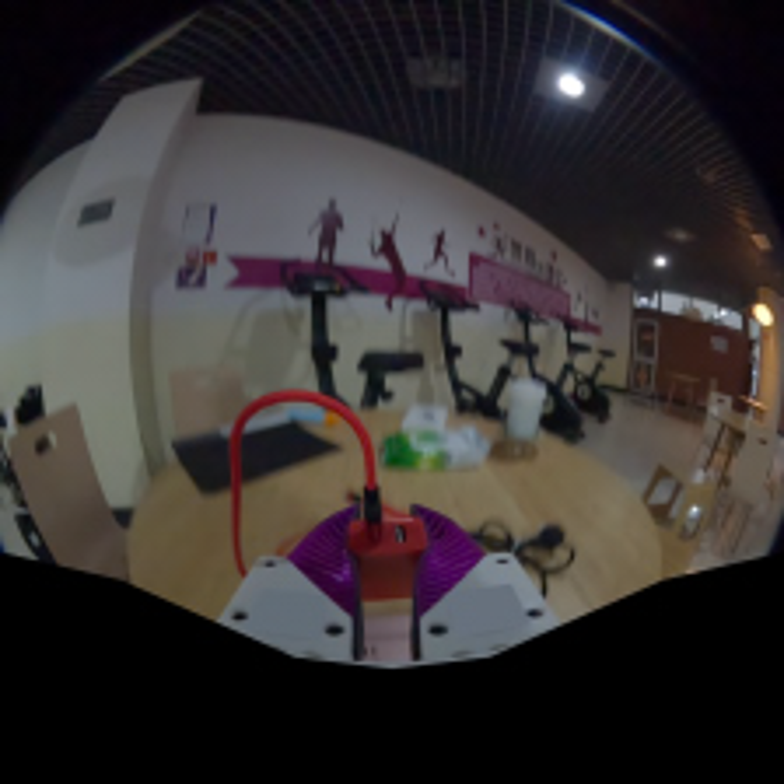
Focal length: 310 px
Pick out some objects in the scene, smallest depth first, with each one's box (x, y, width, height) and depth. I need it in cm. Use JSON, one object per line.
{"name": "black coiled cable", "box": [472, 518, 106, 77], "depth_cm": 36.6}
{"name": "black mat", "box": [172, 424, 164, 70], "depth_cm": 49.2}
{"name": "green plastic package", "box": [382, 430, 66, 39], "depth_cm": 57.4}
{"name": "white plastic cup", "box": [508, 378, 38, 63], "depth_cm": 60.7}
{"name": "wooden chair", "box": [172, 368, 76, 70], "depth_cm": 114.4}

